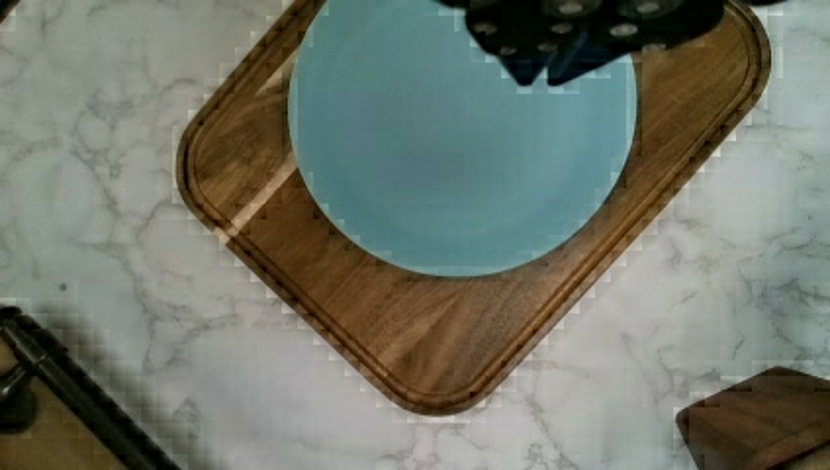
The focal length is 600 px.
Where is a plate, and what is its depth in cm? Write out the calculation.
Position in the image: (459, 163)
Edge pixels: (290, 97), (609, 190)
Apparent size = sqrt((609 - 290)^2 + (190 - 97)^2) = 332 px
Physical size: about 24.5 cm
Distance = focal length * physical size / apparent size = 600 * 24.5 / 332 = 44.3 cm
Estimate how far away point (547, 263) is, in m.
0.45
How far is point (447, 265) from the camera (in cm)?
43.9
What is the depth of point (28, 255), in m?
0.51
